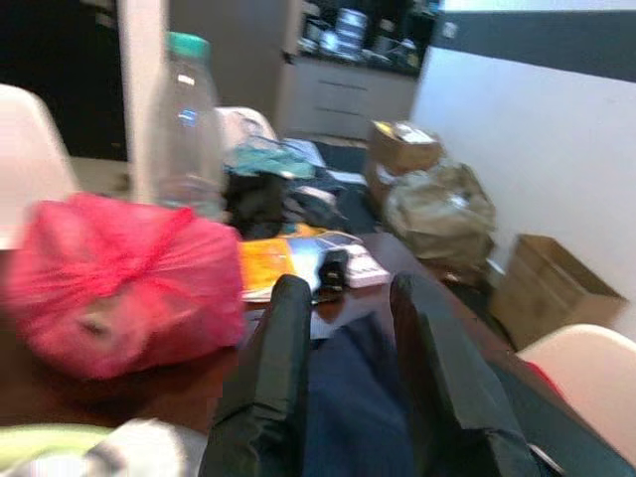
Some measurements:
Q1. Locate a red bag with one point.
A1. (109,277)

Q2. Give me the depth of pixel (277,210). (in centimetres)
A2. 115 centimetres

